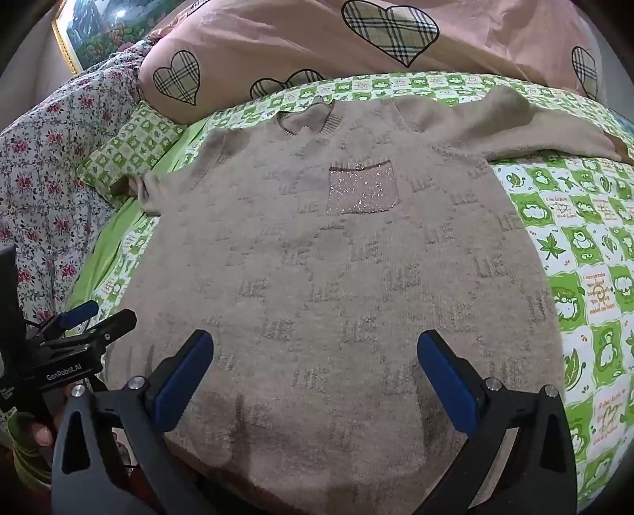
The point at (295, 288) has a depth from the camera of 17.9 centimeters.
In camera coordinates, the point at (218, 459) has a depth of 11.2 centimeters.
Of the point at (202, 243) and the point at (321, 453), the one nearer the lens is the point at (321, 453).
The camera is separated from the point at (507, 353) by 10.1 centimeters.
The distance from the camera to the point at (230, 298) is 18.7 centimeters.
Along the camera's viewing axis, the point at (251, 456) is 11.1 centimeters out.
